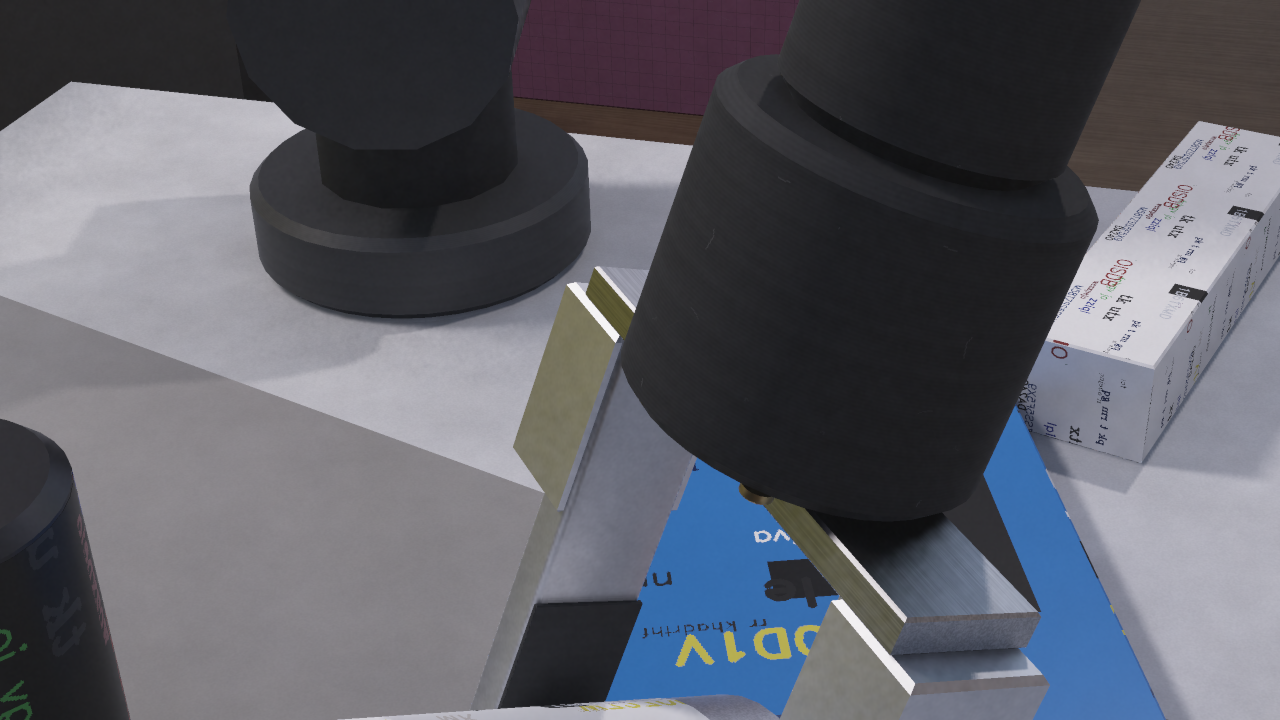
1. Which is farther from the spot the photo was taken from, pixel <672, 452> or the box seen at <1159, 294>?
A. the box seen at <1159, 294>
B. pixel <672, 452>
A. the box seen at <1159, 294>
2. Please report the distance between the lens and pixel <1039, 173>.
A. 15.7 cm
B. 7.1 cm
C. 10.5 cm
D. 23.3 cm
D. 23.3 cm
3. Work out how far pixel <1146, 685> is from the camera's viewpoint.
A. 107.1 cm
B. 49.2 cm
B. 49.2 cm
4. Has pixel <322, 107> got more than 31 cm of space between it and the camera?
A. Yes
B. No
A. Yes
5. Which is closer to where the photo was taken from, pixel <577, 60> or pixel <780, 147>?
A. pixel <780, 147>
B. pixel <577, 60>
A. pixel <780, 147>
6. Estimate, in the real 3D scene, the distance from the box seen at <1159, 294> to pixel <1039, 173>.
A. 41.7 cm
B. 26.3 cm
A. 41.7 cm
